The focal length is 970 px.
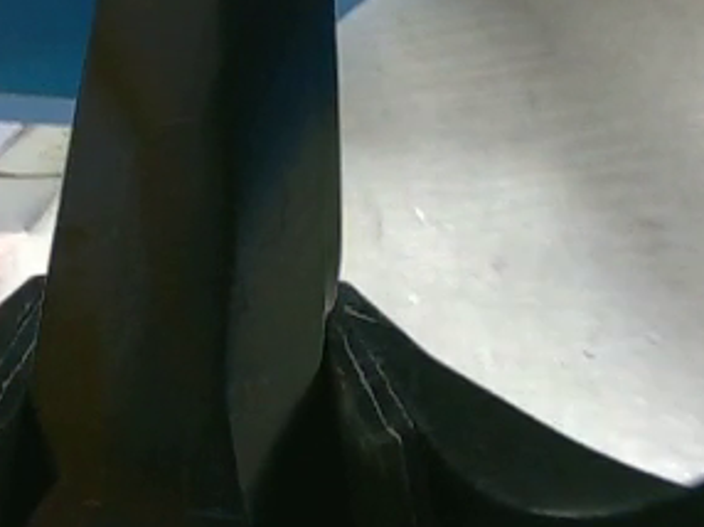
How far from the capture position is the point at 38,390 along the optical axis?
0.105 meters

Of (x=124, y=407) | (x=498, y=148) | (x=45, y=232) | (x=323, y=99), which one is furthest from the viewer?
(x=45, y=232)

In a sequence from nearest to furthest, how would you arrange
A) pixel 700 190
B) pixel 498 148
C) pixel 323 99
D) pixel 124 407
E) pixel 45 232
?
pixel 124 407
pixel 323 99
pixel 700 190
pixel 498 148
pixel 45 232

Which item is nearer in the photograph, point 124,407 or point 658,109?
point 124,407

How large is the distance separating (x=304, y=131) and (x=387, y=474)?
5.3cm

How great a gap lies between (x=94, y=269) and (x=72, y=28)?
6.37 inches

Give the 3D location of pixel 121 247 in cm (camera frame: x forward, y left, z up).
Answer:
(11.6, 2.8, 0.2)

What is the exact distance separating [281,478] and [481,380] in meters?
0.148

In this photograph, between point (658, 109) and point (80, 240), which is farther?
point (658, 109)

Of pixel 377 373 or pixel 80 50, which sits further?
pixel 80 50

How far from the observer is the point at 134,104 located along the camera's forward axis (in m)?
0.127

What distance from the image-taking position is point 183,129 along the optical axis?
12.5 centimetres

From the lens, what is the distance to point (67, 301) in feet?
0.365

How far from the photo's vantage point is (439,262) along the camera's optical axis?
25.5cm

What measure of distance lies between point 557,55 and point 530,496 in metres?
0.174

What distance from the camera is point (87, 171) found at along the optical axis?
0.121 m

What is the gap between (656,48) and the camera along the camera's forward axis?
0.718ft

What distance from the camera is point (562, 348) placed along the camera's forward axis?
23.6 centimetres

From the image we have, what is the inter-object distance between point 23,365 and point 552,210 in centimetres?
15.5

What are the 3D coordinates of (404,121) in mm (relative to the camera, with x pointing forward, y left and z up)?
(258, -13, 37)

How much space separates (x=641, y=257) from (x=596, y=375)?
0.029m

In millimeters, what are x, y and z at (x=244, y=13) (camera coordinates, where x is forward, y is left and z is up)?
(138, 15, 36)

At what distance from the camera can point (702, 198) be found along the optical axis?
8.51 inches
